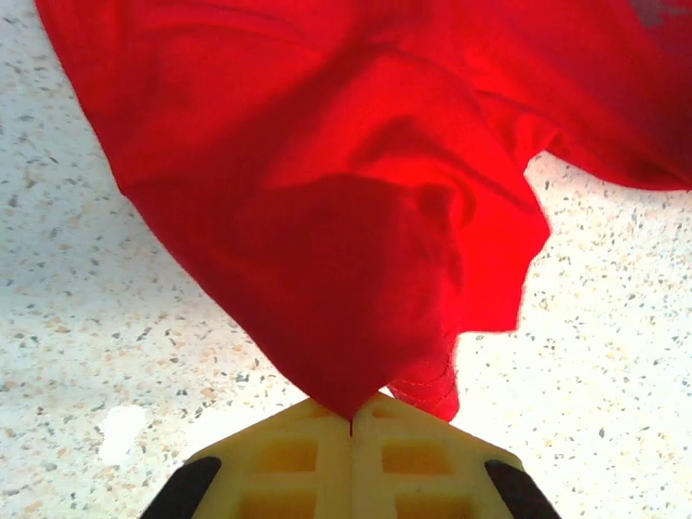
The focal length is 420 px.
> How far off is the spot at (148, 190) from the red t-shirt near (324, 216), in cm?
6.9
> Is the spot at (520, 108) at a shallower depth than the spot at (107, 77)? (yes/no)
No
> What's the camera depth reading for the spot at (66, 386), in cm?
16.0
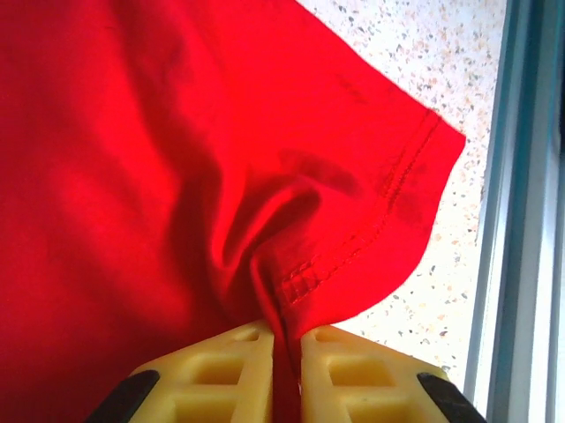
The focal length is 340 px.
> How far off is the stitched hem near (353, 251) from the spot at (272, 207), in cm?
3.1
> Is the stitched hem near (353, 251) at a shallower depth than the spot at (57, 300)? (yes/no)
No
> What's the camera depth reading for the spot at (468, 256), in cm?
15.5
